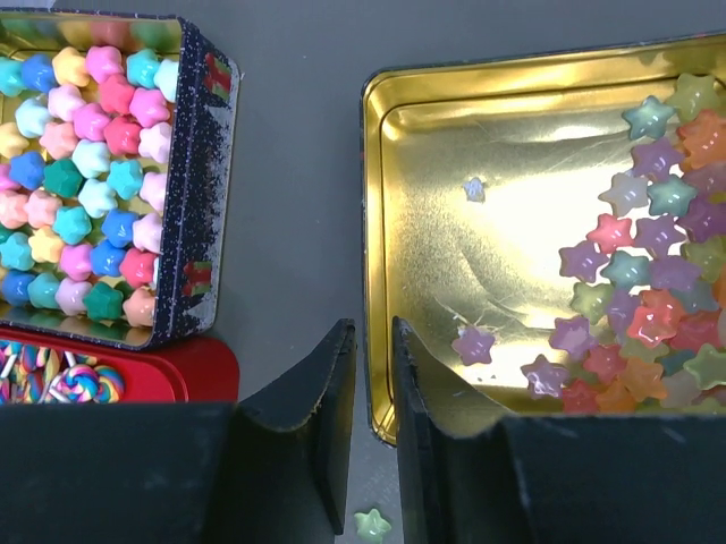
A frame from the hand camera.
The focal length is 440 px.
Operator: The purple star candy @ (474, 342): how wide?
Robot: 20 millimeters
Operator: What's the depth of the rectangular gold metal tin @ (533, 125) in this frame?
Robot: 227 millimeters
